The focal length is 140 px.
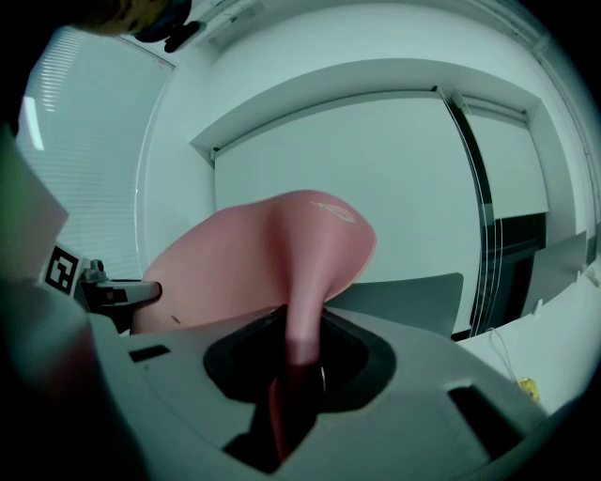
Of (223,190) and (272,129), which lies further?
(223,190)

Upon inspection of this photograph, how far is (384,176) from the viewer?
1.480ft

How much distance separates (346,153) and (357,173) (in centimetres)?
9.4

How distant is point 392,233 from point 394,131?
0.401 metres

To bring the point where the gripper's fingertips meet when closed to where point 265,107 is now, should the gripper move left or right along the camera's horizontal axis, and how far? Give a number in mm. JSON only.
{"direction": "left", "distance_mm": 167}

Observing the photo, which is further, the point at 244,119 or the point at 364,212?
the point at 244,119

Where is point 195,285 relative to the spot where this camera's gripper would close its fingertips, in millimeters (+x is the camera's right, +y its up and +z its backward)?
(-136, -11, -52)

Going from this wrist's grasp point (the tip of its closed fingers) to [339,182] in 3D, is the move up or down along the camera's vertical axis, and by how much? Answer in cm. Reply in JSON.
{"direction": "up", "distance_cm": 26.2}

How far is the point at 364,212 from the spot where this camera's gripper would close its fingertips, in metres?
0.469

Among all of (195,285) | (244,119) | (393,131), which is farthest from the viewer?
(244,119)

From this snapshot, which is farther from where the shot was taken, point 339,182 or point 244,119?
point 244,119

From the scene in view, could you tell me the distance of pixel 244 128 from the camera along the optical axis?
623 mm

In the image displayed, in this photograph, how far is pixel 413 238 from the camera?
432 millimetres

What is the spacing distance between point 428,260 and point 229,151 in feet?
3.599

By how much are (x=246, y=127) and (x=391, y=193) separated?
0.775 metres

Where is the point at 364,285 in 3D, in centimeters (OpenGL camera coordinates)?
(15.3, -11.7, -31.9)

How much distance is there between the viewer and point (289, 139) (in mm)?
565

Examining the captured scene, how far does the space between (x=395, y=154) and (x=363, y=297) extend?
1.675 feet

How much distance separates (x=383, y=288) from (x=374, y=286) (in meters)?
0.025

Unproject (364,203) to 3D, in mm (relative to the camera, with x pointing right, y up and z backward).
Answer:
(229, 125, -485)

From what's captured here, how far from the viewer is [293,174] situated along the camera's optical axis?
0.571m

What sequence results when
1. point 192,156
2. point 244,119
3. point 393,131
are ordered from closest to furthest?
point 393,131 < point 244,119 < point 192,156

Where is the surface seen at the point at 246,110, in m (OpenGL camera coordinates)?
(-0.265, 0.605, -0.512)

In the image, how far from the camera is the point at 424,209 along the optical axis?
409mm

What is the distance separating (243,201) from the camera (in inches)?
26.45

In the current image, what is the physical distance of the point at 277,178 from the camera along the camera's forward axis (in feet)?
1.962

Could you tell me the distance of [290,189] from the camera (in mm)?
579
